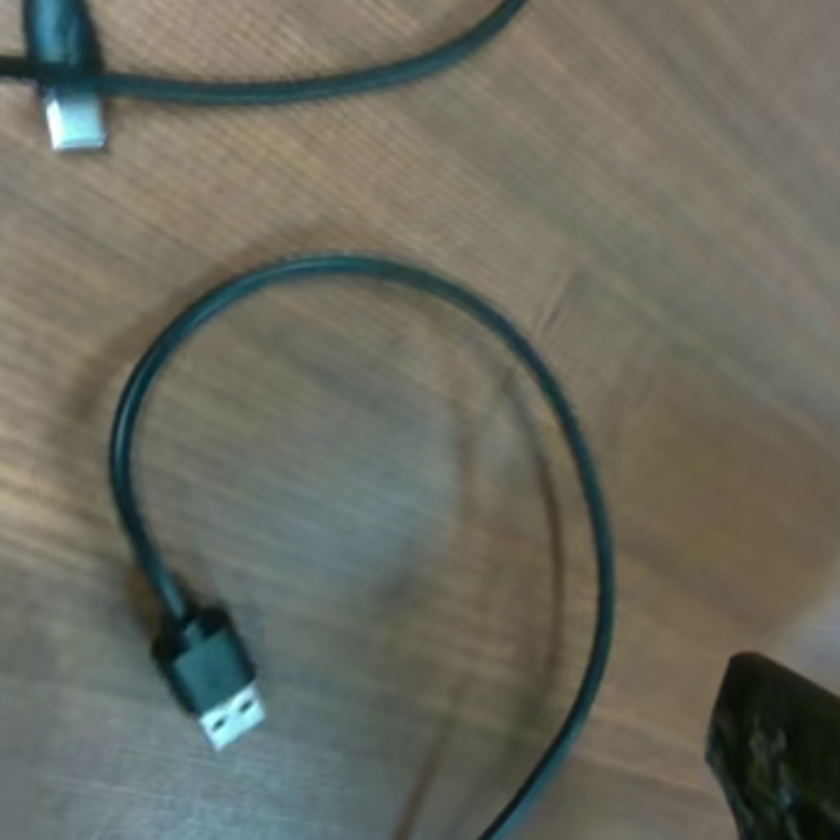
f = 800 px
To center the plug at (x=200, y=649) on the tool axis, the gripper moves 0.025 metres left and 0.029 metres down.
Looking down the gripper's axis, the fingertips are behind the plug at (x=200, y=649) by 0.037 metres.
